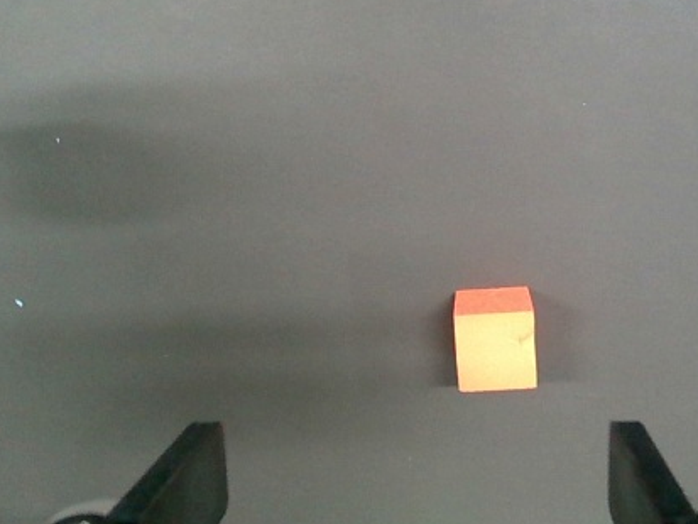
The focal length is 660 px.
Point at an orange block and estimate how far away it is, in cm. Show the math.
Location: (496, 340)
Edge pixels: (492, 287), (497, 392)
Size in the image = √((497 - 492)² + (392 - 287)²) = 105 px
True size ≈ 8.4 cm
Distance from the camera = focal length × true size / size in the image = 660 × 8.4 / 105 = 52.8 cm
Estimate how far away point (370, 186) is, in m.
0.536
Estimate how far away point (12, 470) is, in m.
0.596
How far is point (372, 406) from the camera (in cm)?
57.1
